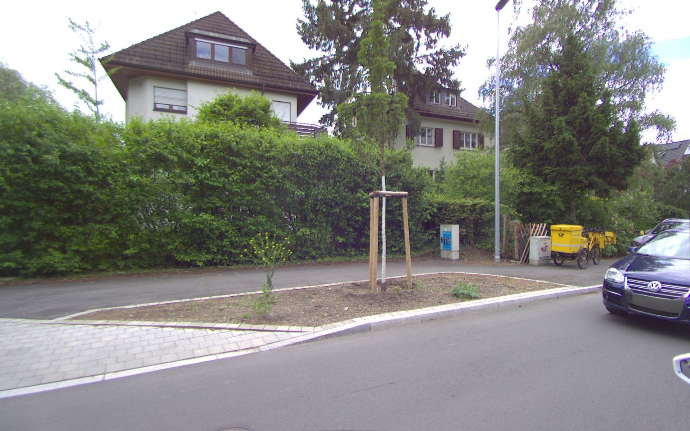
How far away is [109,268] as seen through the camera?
26.9ft

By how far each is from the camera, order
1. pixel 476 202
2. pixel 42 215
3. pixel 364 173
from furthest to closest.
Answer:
pixel 476 202
pixel 364 173
pixel 42 215

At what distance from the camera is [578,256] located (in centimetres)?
1065

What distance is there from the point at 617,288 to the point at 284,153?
7.82 m

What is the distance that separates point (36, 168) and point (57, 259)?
1861 millimetres

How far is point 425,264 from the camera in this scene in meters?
10.2

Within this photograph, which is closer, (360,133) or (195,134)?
(360,133)

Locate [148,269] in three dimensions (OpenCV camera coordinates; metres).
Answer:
(-4.72, 1.16, 8.39)

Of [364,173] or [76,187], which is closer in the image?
[76,187]

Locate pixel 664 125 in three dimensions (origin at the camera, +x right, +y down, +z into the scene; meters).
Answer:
(15.62, -4.37, 17.45)

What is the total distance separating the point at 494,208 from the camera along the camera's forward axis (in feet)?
37.5

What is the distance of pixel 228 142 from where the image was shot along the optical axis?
9.02 metres

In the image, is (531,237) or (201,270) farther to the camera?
(531,237)

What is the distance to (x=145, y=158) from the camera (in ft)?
26.9

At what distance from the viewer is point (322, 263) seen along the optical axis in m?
10.3

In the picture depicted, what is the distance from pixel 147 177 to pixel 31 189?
8.35 ft

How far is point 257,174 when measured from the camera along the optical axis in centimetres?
960

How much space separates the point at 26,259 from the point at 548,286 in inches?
423

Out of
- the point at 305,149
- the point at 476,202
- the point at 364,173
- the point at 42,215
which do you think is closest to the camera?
the point at 42,215

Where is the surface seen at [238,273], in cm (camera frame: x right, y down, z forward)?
(-251, 123, 813)

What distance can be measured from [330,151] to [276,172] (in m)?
1.99

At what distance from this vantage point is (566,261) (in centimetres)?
1143

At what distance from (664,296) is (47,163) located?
1097 cm
